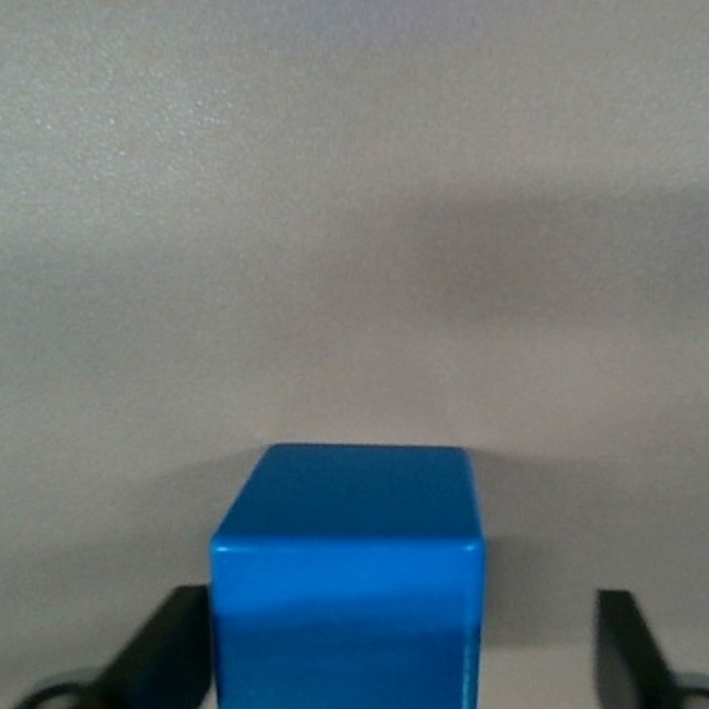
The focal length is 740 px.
<question>In this image, is the blue block at column 345, row 633 less than 4.7 centimetres from the tips of the fingers?</question>
<answer>yes</answer>
